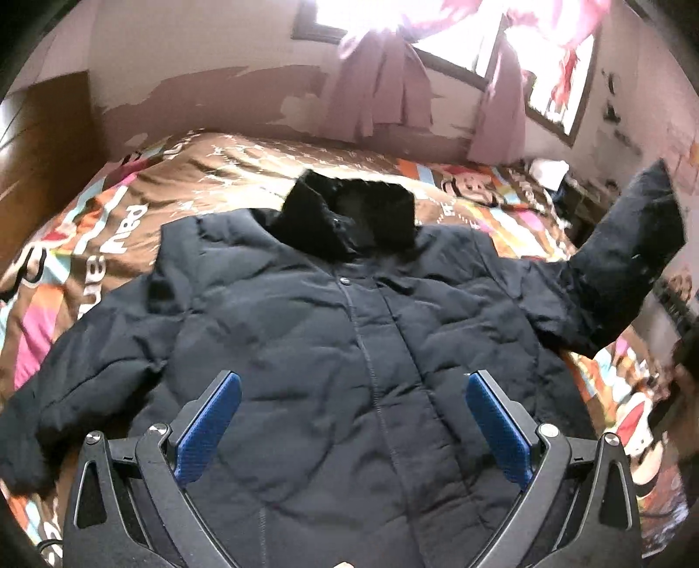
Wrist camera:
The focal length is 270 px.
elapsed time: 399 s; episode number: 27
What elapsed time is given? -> 399 s
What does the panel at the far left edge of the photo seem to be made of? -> It seems to be made of wood.
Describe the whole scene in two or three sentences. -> A dark garment is spread out on top of a patterned, multicoloured cover in a room with worn, patchy walls. Bright light comes through a curtained window at the back, and two gripper fingers reach in from the bottom of the view.
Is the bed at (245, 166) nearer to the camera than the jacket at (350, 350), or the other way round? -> jacket
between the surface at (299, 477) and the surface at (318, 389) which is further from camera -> surface at (318, 389)
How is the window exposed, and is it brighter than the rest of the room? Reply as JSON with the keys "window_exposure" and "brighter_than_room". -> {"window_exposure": "overexposed", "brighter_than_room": true}
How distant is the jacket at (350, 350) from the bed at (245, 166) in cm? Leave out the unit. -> 56.2
